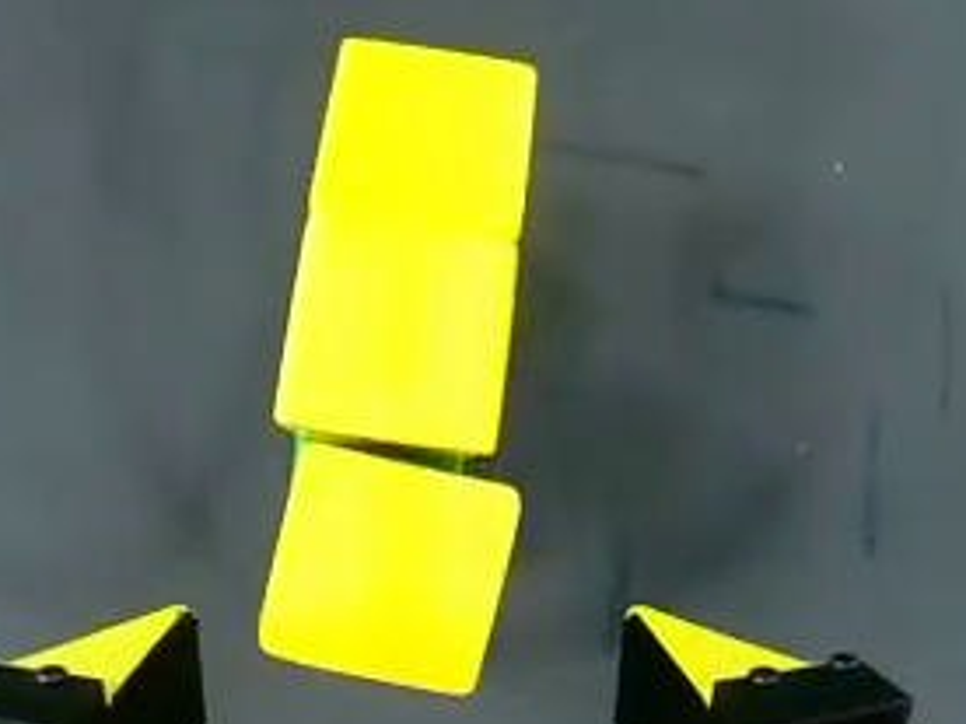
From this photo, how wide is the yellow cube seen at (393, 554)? Something like 3.0 cm.
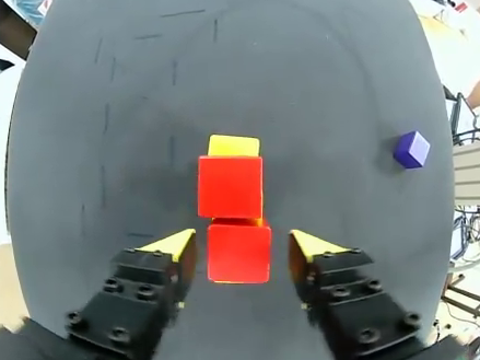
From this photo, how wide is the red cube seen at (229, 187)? Something like 3.0 cm.
